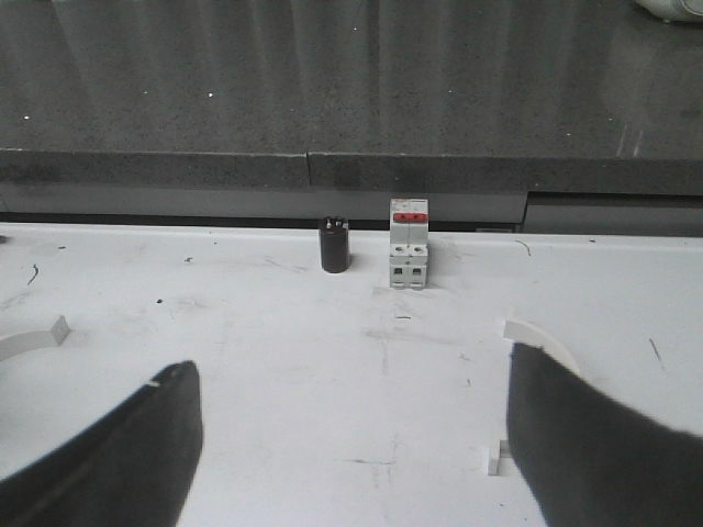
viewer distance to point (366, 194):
58 centimeters
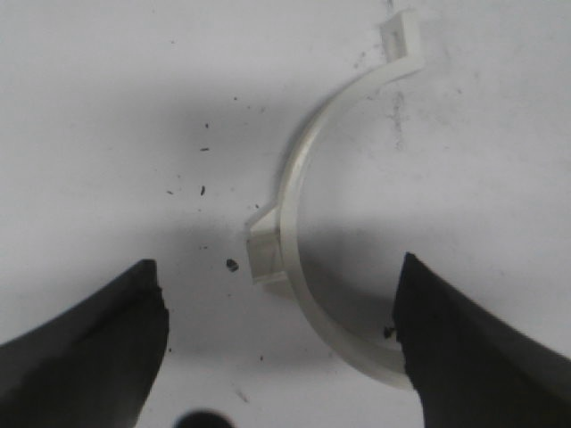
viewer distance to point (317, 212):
17 centimeters
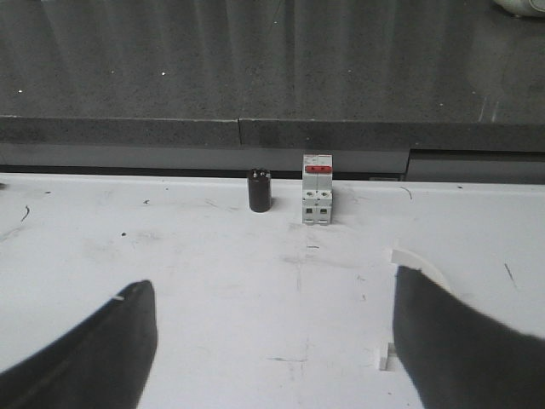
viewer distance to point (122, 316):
9 centimeters
